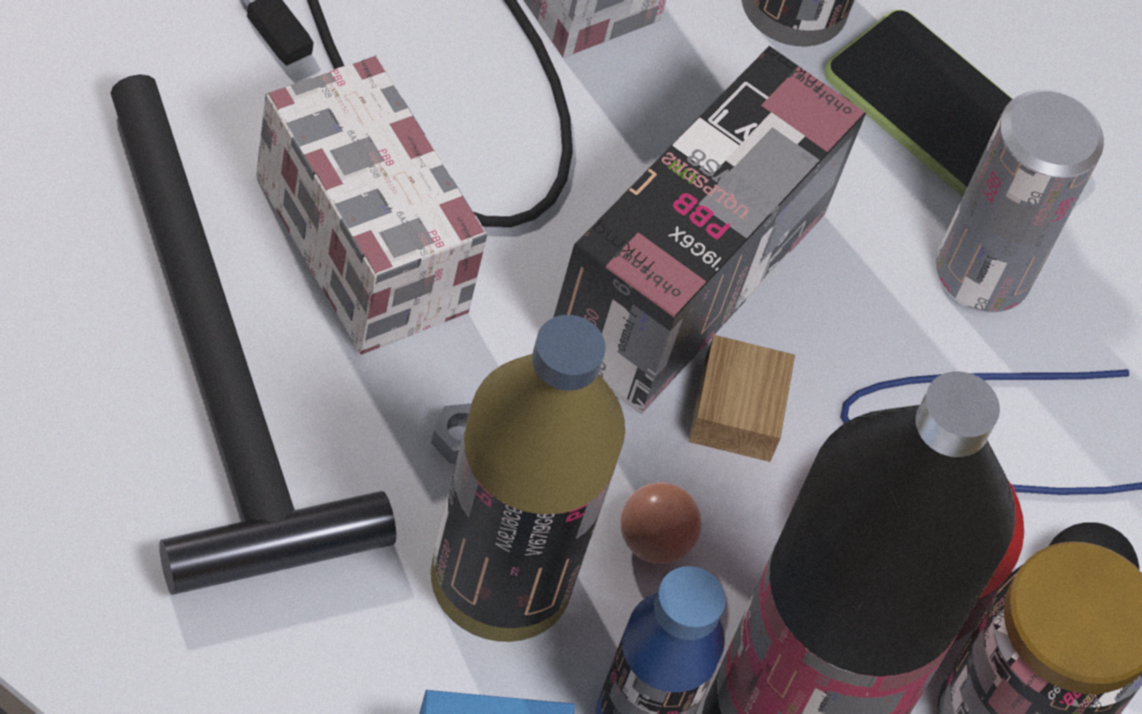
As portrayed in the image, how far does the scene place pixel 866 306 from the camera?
157.6 centimetres

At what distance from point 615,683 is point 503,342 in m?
0.222

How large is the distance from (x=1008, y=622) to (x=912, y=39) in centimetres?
42.9

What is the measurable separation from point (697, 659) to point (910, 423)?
19.7 cm

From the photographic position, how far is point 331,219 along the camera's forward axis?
1476 millimetres

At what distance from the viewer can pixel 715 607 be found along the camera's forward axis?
1324 mm

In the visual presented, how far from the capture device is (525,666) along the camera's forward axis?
143.5 cm

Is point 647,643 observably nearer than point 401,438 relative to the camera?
Yes

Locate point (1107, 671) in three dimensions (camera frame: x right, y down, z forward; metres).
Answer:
(0.240, 0.141, 1.340)

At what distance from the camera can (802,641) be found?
128.6cm

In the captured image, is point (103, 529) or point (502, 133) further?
point (502, 133)

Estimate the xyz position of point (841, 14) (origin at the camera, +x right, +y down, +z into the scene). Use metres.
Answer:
(0.149, -0.188, 1.649)

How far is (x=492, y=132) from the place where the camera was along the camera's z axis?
1597 mm

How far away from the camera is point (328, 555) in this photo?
56.44 inches

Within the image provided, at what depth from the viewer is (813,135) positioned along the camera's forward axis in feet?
4.956

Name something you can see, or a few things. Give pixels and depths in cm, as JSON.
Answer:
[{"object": "bottle", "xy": [668, 648], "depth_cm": 133.5}, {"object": "box", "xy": [369, 203], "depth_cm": 147.1}]

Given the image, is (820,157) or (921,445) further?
(820,157)

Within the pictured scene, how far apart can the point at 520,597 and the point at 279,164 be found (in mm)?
270
